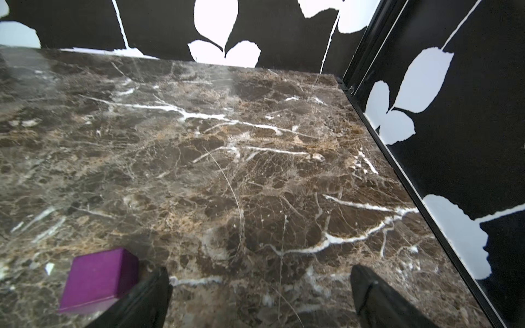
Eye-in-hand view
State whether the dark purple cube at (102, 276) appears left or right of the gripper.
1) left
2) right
1)
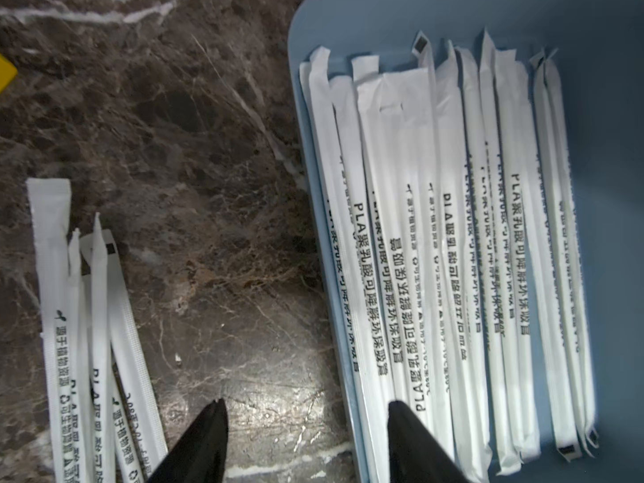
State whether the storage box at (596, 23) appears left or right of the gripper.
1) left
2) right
2)
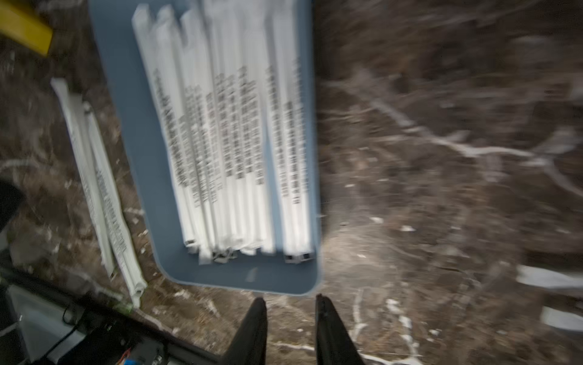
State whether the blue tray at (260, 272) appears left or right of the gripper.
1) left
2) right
1)
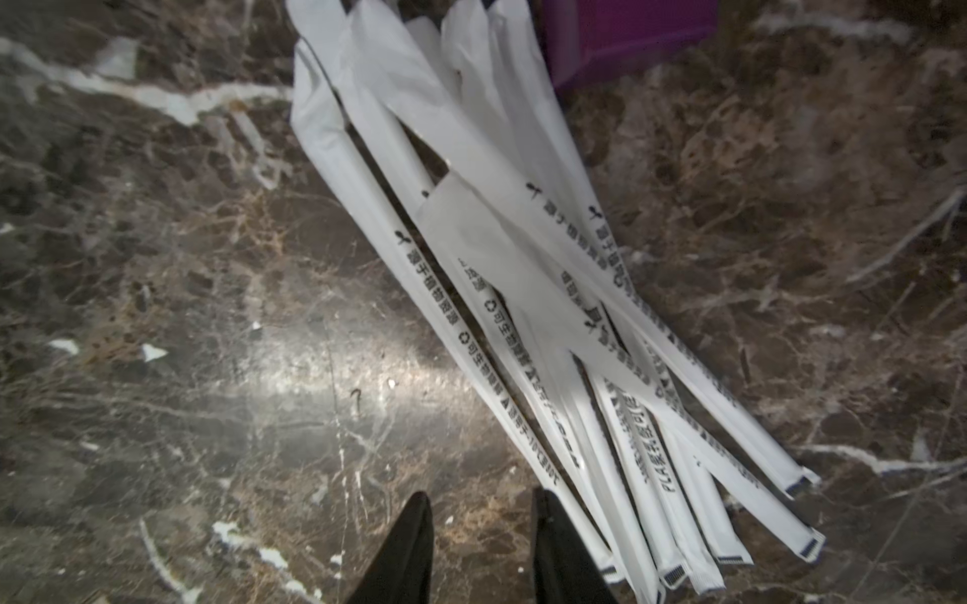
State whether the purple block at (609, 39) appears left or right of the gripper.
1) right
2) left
1)
